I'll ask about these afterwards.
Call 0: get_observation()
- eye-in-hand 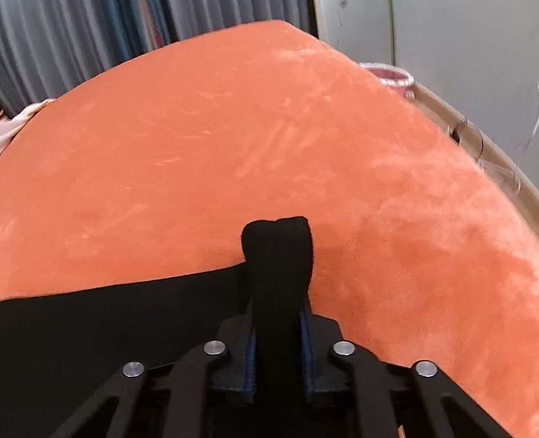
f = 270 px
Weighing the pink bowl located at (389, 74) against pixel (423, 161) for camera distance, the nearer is pixel (423, 161).
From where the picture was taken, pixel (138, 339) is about 116 millimeters away.
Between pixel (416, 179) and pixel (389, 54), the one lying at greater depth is pixel (389, 54).
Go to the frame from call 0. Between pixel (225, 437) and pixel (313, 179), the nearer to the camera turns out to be pixel (225, 437).
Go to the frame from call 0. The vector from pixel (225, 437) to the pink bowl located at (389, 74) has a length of 1765 millimeters.
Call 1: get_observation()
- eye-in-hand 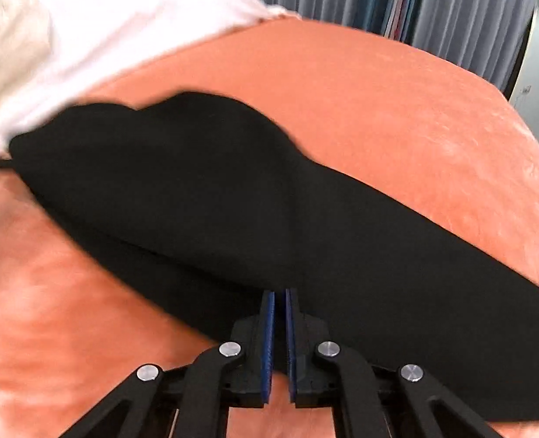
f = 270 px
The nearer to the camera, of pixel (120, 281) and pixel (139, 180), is pixel (120, 281).
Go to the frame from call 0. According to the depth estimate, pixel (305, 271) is 113 millimeters from the camera.
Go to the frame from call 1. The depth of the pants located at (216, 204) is 206 millimeters.
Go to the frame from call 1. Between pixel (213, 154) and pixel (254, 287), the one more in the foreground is pixel (254, 287).
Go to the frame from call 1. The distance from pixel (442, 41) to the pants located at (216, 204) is 1930 millimeters.
